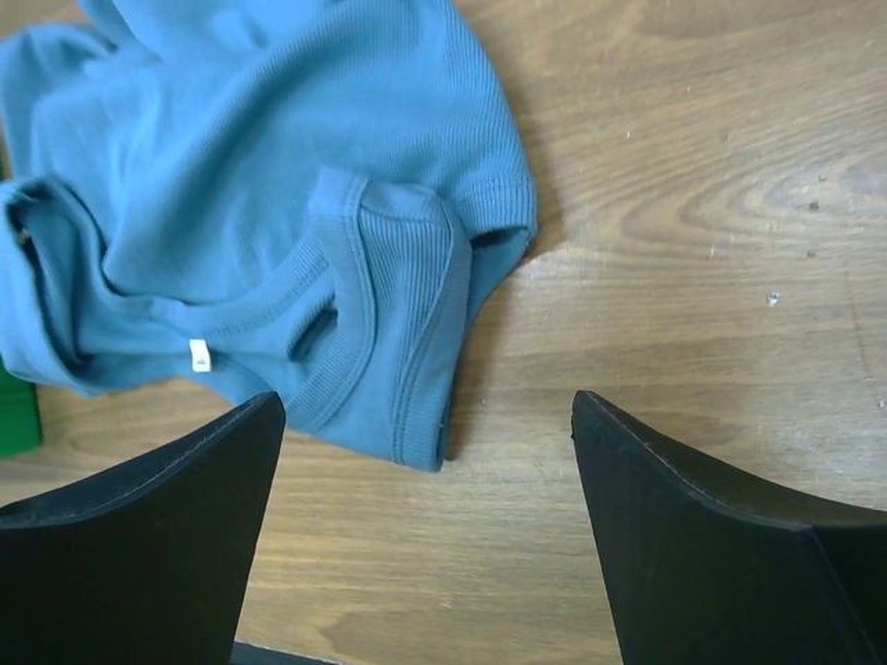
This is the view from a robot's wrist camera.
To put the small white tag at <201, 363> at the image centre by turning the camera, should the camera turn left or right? left
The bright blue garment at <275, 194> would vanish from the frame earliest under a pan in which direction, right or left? right
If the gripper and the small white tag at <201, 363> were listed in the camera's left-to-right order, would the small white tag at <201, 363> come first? yes
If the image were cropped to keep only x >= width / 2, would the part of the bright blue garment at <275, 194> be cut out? yes
